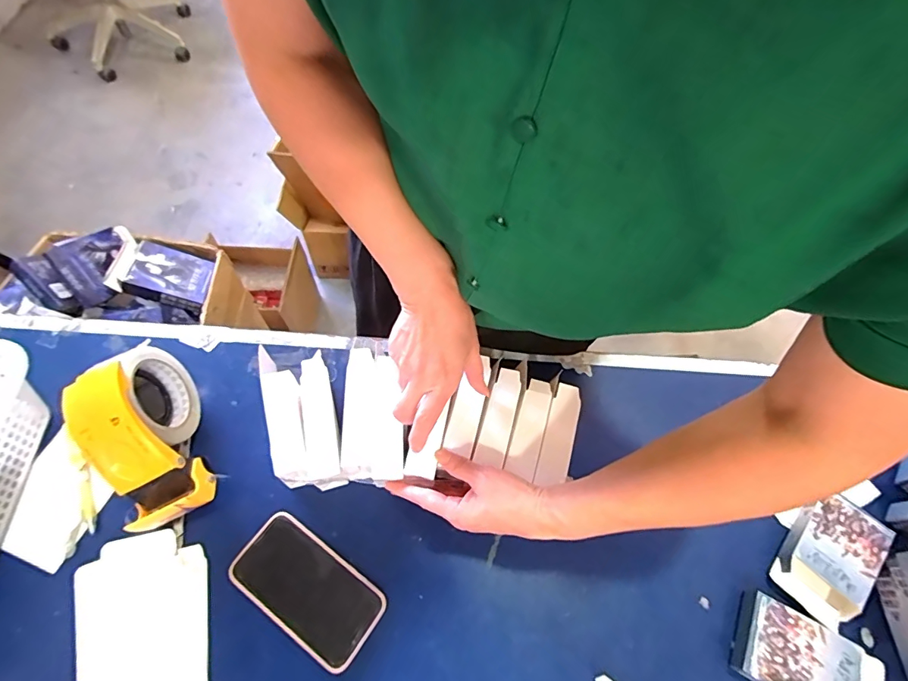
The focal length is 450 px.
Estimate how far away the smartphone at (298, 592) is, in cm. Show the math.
Opposite edges: (251, 539), (365, 641)
Real size across the line of sight ~ 15.3 cm
Apparent size = sqrt((365 - 251)**2 + (641 - 539)**2) = 153 px
Distance from the camera = focal length * real size / apparent size = 450 * 15.3 / 153 = 45.0 cm
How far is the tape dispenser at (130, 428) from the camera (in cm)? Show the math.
Opposite edges: (107, 360), (184, 515)
Real size across the line of sight ~ 17.7 cm
Apparent size = sqrt((184 - 107)**2 + (515 - 360)**2) = 173 px
Distance from the camera = focal length * real size / apparent size = 450 * 17.7 / 173 = 46.0 cm
